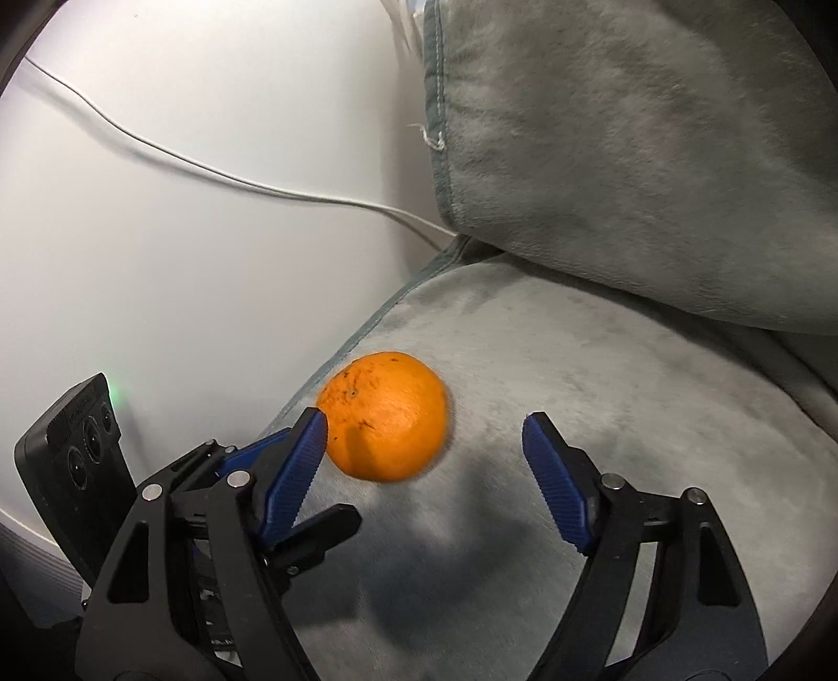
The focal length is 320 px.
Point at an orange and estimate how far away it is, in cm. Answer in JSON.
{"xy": [385, 407], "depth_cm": 13.9}
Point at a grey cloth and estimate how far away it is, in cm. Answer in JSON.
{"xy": [455, 580], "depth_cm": 11.8}
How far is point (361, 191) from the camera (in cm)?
20.6
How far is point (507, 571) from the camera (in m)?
0.112
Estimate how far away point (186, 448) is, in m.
0.195
